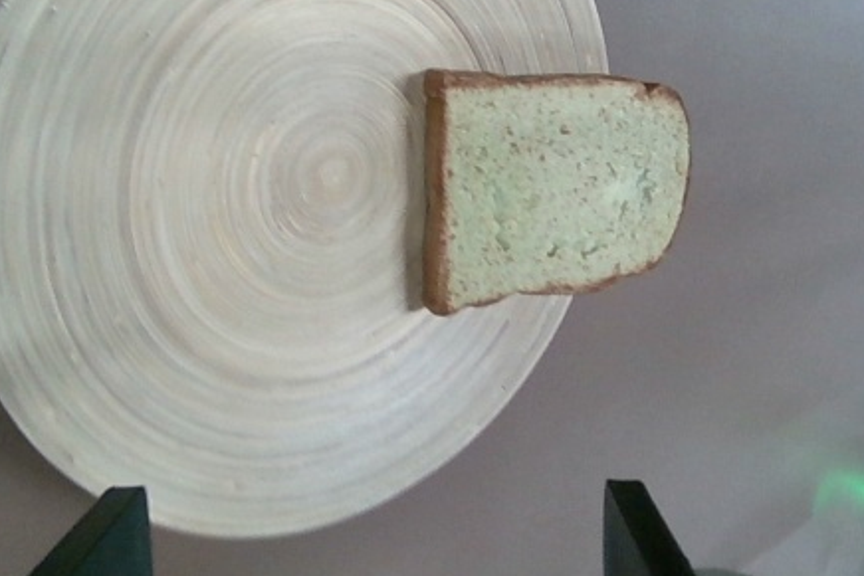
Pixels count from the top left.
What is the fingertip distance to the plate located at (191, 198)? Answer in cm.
From the fingertips, the distance to the plate comes to 17.1 cm.
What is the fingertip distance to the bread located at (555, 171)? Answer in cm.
From the fingertips, the distance to the bread located at (555, 171) comes to 23.7 cm.
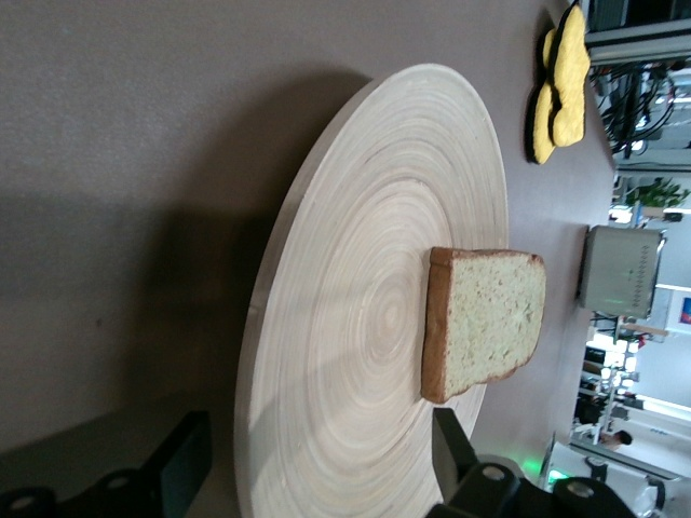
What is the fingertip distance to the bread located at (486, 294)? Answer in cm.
From the fingertips, the distance to the bread located at (486, 294) comes to 20.5 cm.
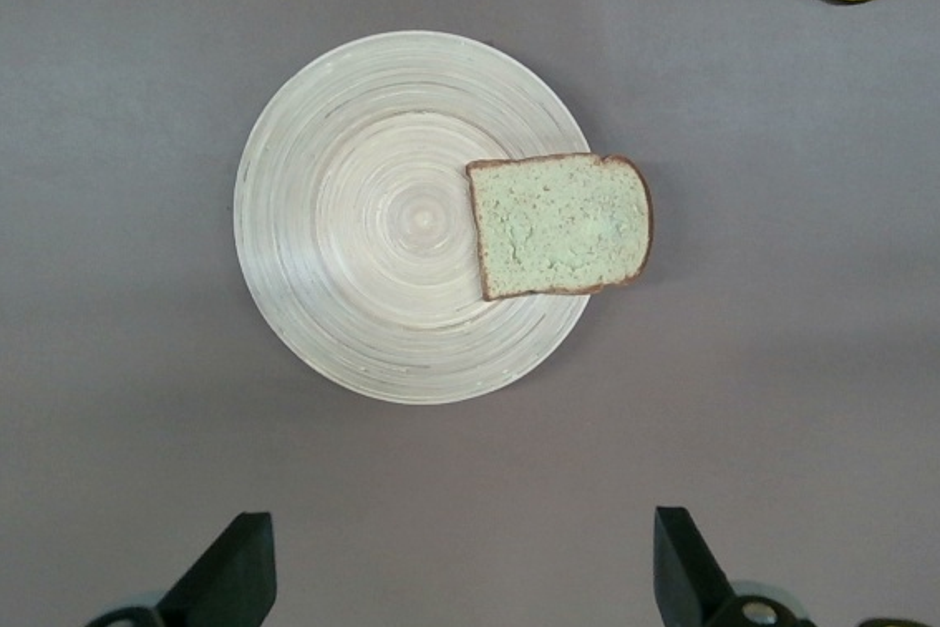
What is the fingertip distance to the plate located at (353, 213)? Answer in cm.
From the fingertips, the distance to the plate comes to 42.0 cm.
